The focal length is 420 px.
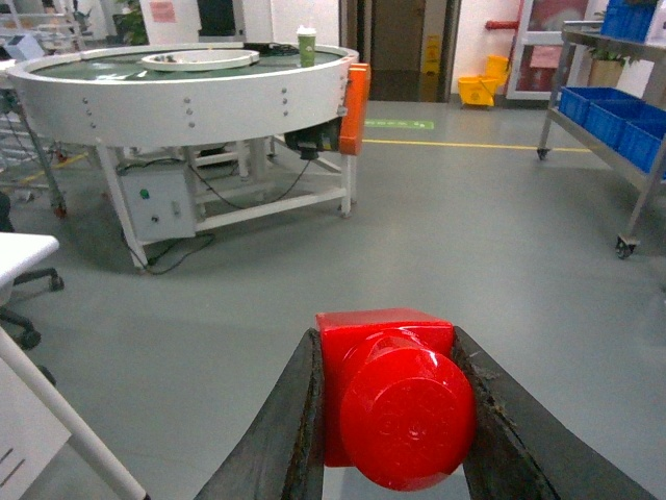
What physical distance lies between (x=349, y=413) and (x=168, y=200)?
1902 mm

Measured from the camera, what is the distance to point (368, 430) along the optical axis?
7.1 cm

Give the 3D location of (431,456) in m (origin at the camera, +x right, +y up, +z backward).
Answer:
(0.016, -0.034, -0.073)

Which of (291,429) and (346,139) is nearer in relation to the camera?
(291,429)

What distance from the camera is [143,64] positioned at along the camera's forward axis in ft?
6.636

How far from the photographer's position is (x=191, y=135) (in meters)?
1.618

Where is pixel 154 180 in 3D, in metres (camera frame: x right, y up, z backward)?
(-0.771, 0.333, -1.747)

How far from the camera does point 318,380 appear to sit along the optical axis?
0.082 m

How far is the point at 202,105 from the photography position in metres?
1.577

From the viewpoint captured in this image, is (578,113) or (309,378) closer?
(309,378)

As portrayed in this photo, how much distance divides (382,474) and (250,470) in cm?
2.4

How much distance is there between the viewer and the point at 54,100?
1.581 metres

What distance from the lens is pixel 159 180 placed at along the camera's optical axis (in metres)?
1.751

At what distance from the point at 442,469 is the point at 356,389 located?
0.068 ft

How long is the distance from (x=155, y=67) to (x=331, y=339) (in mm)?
2324

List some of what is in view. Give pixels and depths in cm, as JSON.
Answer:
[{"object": "shelf", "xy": [600, 146], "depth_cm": 230.0}, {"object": "red block", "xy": [401, 417], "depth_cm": 7.2}]

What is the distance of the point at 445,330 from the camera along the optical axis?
3.63 inches

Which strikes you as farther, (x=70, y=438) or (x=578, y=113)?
(x=578, y=113)
